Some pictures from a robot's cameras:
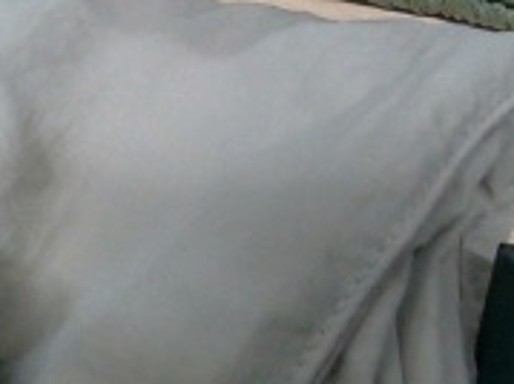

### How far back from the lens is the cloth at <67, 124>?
10.4 cm from the camera.

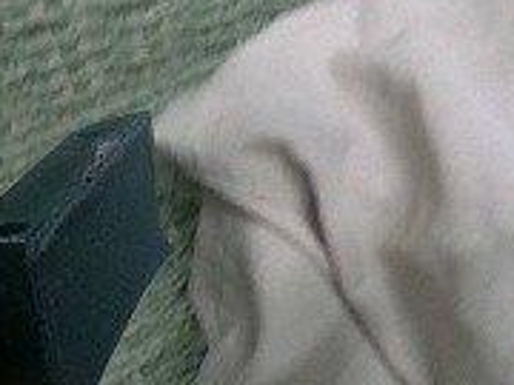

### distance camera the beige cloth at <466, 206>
That's 14.7 cm.

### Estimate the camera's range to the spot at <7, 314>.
It's roughly 7.2 cm from the lens.

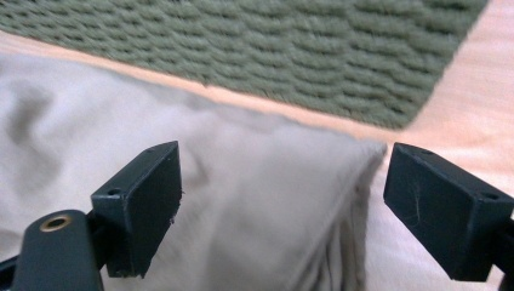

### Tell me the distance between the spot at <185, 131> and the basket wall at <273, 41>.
That's roughly 7.3 cm.

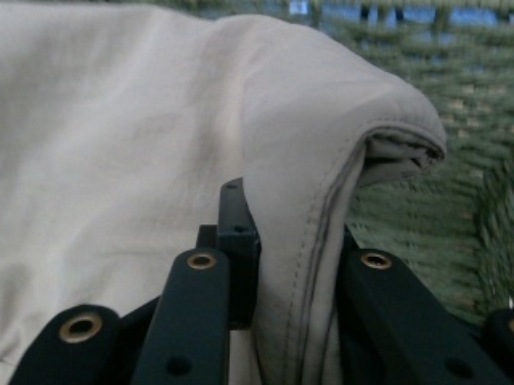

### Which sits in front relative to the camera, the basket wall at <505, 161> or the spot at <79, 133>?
I'd say the spot at <79, 133>.

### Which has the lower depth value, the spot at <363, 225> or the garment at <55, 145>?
Going with the garment at <55, 145>.

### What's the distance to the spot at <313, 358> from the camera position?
The camera is 7.2 cm from the spot at <313, 358>.

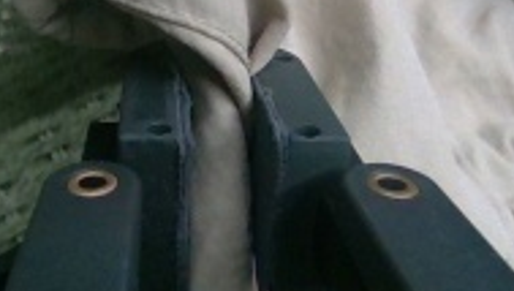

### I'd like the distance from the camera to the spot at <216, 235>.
Maybe 9.3 cm.

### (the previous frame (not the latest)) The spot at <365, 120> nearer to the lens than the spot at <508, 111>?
Yes.

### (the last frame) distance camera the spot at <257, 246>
Somewhere near 9.3 cm.

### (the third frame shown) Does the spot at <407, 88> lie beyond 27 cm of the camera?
No.

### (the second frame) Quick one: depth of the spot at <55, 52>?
It's roughly 18.3 cm from the lens.

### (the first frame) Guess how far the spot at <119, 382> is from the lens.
Roughly 7.6 cm from the viewpoint.

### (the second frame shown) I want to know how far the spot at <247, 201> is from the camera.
I'd estimate 14.9 cm.

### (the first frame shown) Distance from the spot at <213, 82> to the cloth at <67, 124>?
Somewhere around 2.6 cm.

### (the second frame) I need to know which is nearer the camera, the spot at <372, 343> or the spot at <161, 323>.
The spot at <372, 343>, it seems.

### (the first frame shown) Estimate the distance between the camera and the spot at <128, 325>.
Roughly 8.0 cm from the viewpoint.

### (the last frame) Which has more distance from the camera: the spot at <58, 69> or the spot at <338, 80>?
Probably the spot at <58, 69>.

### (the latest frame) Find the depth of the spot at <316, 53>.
13.2 cm or so.

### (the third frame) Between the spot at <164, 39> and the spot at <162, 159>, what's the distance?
12.4 cm or so.

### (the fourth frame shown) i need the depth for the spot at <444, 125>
Approximately 17.8 cm.

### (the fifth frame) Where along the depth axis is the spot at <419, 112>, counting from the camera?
Depth: 13.1 cm.

